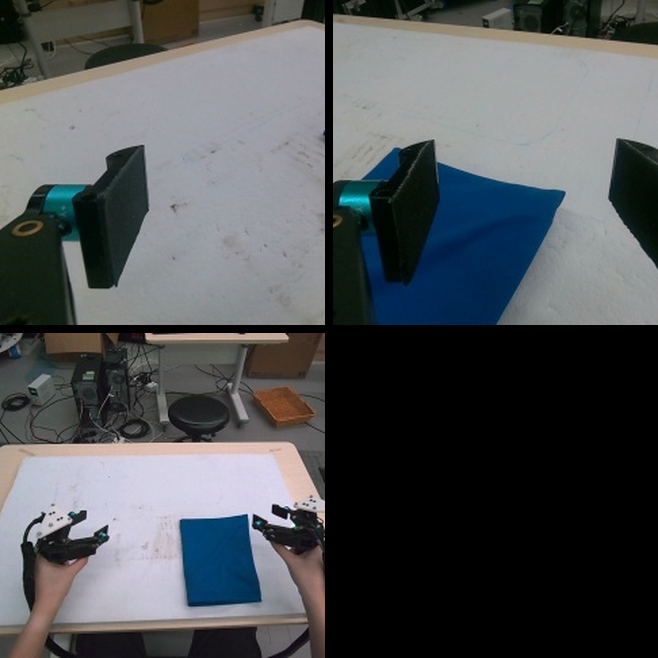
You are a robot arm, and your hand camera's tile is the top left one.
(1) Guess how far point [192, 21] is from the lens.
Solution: 2.3 meters
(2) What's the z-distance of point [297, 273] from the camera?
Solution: 0.2 meters
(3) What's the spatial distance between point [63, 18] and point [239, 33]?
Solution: 1.4 meters
